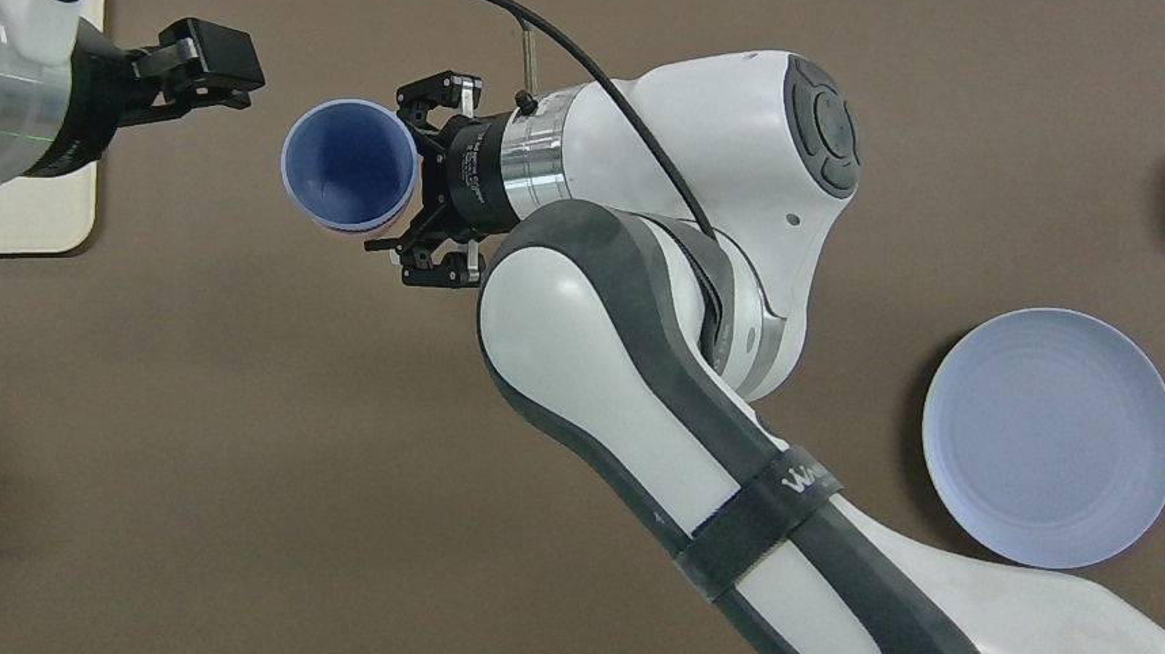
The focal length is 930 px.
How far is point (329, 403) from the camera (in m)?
0.84
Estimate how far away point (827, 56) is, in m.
0.88
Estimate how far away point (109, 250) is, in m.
0.85
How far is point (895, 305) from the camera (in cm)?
84.9
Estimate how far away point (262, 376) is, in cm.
84.5
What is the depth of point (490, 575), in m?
0.82
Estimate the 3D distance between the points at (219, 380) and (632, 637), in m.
0.43
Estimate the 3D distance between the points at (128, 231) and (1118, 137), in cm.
92.6
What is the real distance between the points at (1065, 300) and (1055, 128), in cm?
16.2
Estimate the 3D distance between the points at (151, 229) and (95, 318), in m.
0.09
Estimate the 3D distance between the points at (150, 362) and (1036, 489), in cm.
80.1
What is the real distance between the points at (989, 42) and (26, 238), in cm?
91.4
